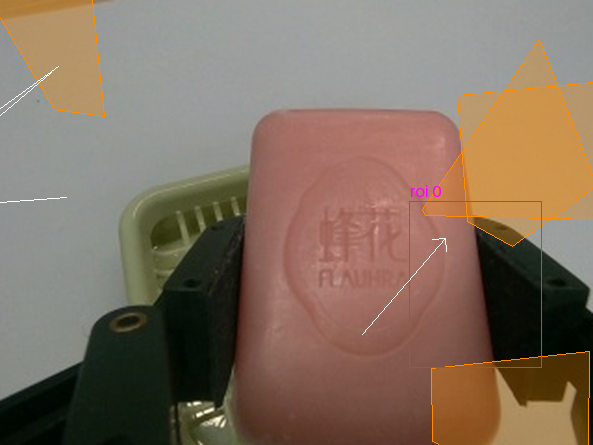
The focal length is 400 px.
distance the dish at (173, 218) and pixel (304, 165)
About 13 centimeters

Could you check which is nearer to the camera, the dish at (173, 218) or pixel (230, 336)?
Pixel (230, 336)

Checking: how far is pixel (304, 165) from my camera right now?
About 8 centimeters

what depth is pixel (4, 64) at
About 27 centimeters

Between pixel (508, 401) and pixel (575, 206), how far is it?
About 12 centimeters

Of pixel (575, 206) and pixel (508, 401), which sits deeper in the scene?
Pixel (575, 206)

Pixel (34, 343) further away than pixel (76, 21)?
No

